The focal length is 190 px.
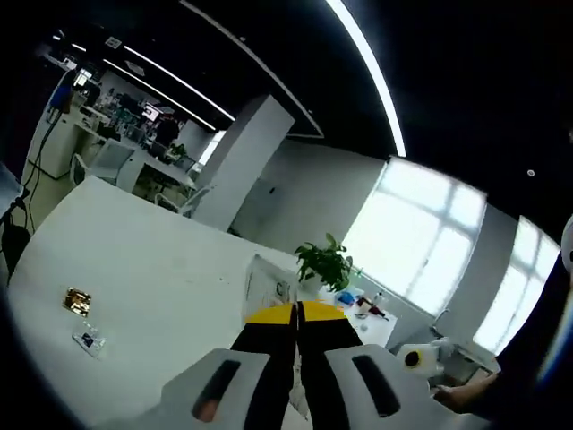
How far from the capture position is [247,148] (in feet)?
9.537

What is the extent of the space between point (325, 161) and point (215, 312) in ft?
10.792

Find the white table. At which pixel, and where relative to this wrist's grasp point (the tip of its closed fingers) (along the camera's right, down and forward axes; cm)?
(134, 260), offset (-46.0, 8.5, 28.7)

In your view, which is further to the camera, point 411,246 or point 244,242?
point 411,246

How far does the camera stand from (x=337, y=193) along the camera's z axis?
3013 millimetres

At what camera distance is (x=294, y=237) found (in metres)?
3.151

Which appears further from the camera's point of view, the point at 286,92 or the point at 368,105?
the point at 286,92

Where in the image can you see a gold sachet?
(77, 300)

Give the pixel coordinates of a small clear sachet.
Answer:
[87, 339]

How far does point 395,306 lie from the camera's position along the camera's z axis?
6.306ft

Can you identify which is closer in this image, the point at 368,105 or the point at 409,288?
the point at 409,288

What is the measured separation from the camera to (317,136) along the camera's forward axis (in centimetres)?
357.6

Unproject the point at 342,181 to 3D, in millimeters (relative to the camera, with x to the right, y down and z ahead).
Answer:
(868, -551, 3031)

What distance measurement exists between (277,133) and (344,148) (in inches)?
48.42

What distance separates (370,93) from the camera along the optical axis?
192.2 centimetres

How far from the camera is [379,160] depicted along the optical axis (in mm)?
2779

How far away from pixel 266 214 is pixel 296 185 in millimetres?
805

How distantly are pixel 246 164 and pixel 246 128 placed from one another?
23.69 inches

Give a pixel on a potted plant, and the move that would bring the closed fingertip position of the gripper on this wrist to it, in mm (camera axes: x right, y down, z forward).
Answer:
(324, 262), offset (200, 226, 927)

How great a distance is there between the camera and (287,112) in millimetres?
3059

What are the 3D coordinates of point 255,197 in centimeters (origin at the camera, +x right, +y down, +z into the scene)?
(-73.4, -36.4, 398.4)
